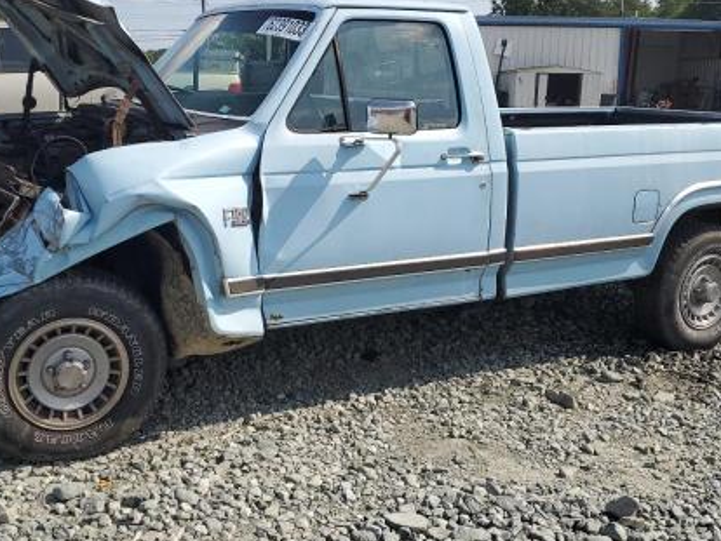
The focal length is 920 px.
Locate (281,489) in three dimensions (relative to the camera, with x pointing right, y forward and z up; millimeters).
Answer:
(-336, 3925, -924)

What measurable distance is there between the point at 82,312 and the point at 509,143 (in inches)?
91.4

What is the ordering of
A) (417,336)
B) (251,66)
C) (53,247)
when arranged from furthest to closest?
(417,336)
(251,66)
(53,247)

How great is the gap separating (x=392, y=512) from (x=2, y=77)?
26.3 feet

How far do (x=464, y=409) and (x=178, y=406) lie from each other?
1484mm

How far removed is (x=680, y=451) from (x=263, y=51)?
284 centimetres

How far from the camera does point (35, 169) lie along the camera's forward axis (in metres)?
4.46

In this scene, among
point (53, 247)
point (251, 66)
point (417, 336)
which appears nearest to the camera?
point (53, 247)

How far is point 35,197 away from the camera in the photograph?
13.4 feet

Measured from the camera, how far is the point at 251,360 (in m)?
5.32

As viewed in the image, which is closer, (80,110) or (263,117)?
(263,117)

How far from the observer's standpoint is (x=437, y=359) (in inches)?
219

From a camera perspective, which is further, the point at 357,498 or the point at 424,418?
the point at 424,418

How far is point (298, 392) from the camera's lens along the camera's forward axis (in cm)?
498

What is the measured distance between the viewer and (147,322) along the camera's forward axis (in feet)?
13.3

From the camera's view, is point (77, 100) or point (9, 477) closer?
point (9, 477)

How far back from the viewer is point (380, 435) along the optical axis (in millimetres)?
4528

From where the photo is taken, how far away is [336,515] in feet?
12.3

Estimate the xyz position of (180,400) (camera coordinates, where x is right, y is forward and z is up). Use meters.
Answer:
(-0.94, 4.78, -0.67)

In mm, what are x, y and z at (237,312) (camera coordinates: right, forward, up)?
(-557, 4166, -188)

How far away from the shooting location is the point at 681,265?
5.63m

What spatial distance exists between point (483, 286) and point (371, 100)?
1165 mm

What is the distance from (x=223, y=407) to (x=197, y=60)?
190 cm
